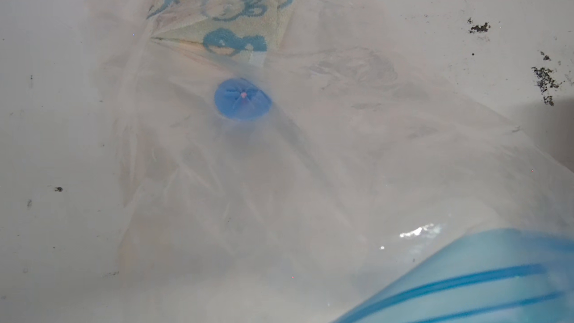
From this photo, how wide is the round blue valve?
[A] 3.0 cm [B] 9.1 cm [C] 5.2 cm
C
Distance, the round blue valve at (x=243, y=98) to the patterned towel at (x=226, y=5)?
[A] 33.1 cm [B] 56.4 cm [C] 11.4 cm [D] 19.4 cm
C
